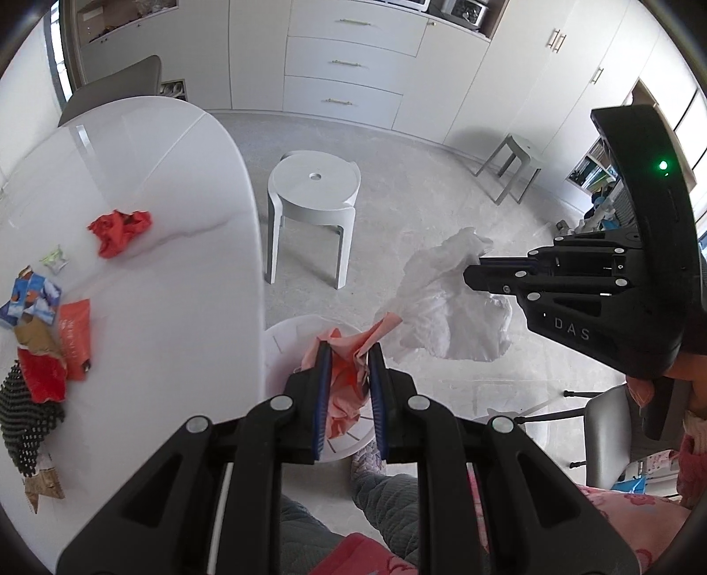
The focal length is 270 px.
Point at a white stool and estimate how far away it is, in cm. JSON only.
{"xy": [310, 186], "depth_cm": 74.5}
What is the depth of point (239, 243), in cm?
25.7
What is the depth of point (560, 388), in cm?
106.5
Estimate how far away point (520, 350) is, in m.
1.122
